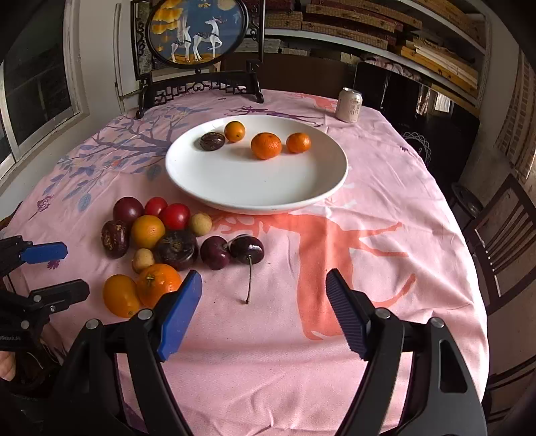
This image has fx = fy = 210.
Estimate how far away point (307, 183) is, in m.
0.265
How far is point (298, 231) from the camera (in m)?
0.219
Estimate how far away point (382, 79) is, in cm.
82.5
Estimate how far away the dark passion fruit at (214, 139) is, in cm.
31.9
